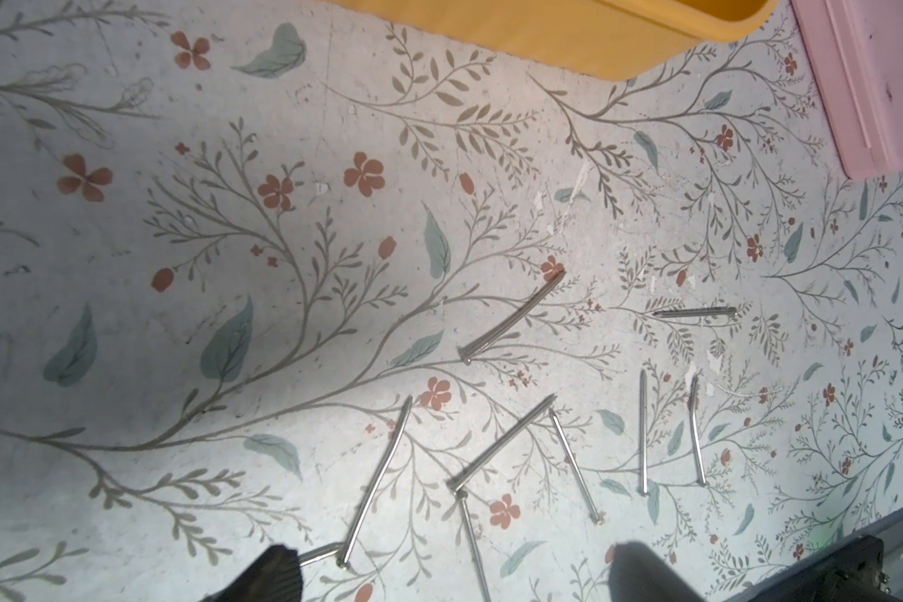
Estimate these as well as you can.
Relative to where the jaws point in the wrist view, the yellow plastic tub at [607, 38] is 12.1 centimetres up.
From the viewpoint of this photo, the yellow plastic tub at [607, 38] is 16.1 centimetres away.
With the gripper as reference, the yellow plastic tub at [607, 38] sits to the right.
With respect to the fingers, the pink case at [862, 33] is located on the right.
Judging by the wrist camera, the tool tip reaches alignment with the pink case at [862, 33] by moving up.
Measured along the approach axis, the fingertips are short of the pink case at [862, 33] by 25.4 centimetres.
